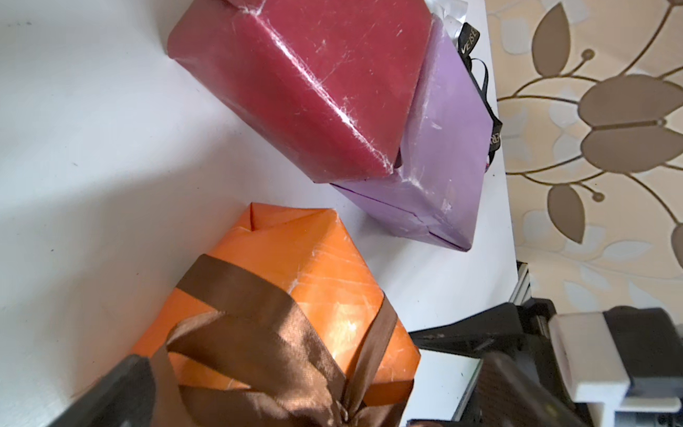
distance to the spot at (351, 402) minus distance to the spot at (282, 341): 32 mm
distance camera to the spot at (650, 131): 584 mm
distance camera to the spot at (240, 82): 175 mm
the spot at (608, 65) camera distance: 578 mm
